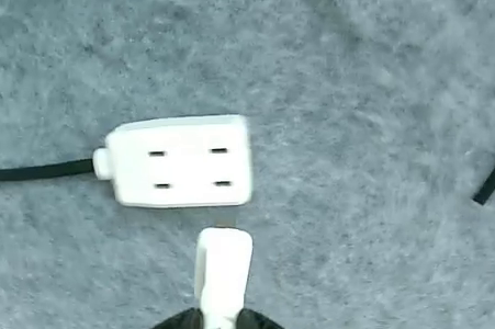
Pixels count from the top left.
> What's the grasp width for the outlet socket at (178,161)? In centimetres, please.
3 cm
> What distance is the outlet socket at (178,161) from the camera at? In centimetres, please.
19 cm
